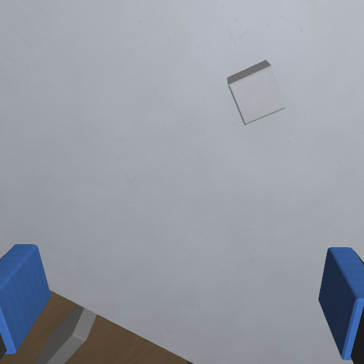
At what distance from the camera does the spot at (151, 201) appear, in cm? -> 37
Which has more distance from the camera: the spot at (180, 338) or the cube at (255, 92)? -> spot at (180, 338)
The spot at (55, 167) nearer to the lens than the spot at (313, 13)? (yes/no) -> No.
Estimate the camera's range to the spot at (280, 308). Answer in cm. -> 43
Give me the direct distance from the spot at (86, 59) to the cube at (255, 92). Answer in cm. -> 16
How far away from the viewer does the spot at (250, 56) sit, in cm? -> 29
Could you estimate how far the spot at (86, 59) is from the camera, in cm? -> 31
how far the spot at (280, 308) from the spot at (250, 56)
Answer in cm. -> 33
